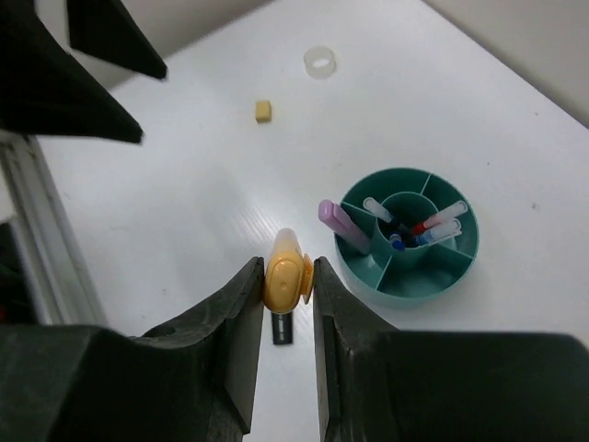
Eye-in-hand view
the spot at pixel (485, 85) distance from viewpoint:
55.0 centimetres
